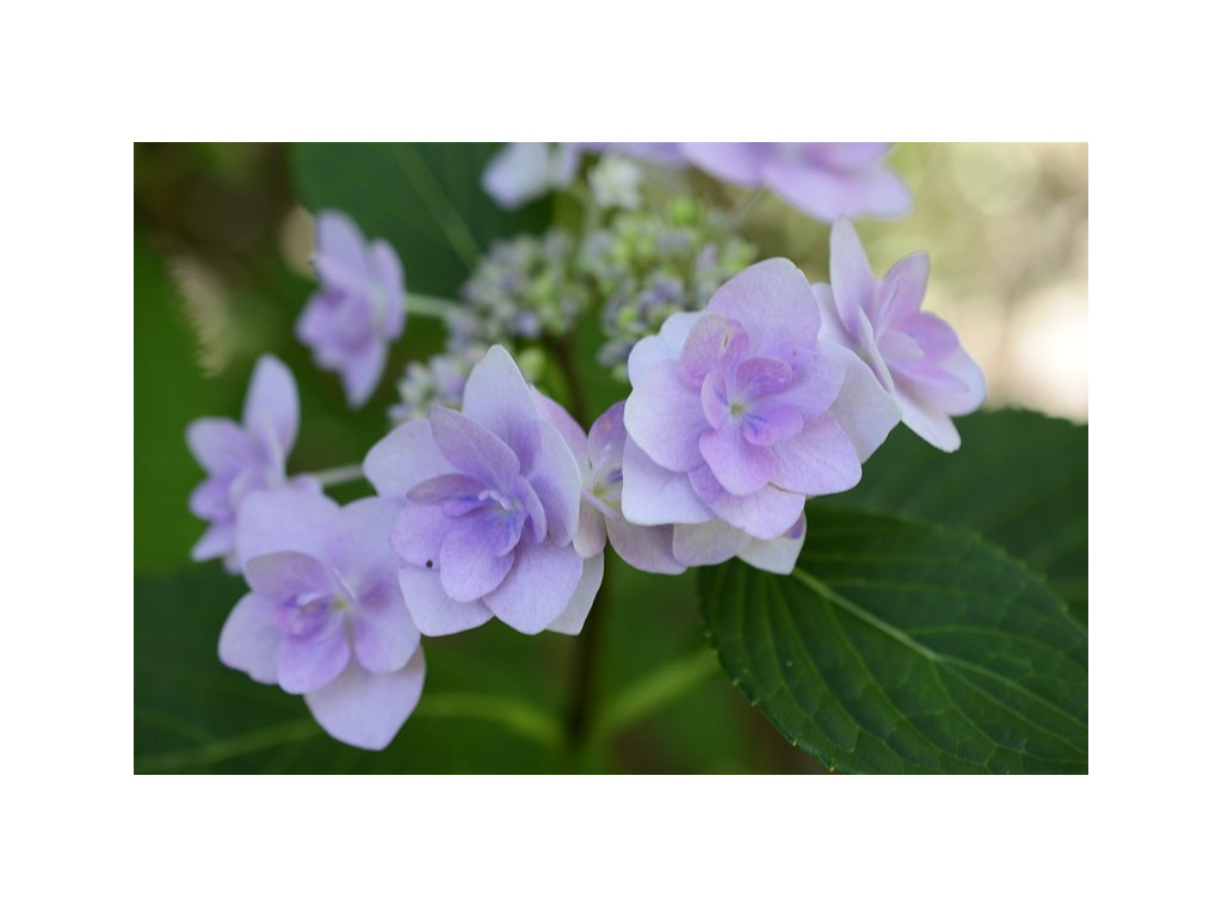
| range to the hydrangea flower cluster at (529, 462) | 25.6 centimetres. |
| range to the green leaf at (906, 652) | 27.9 centimetres. |
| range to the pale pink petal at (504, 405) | 25.7 centimetres. |
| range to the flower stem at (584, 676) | 35.8 centimetres. |
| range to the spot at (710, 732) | 50.6 centimetres. |
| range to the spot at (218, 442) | 30.8 centimetres. |
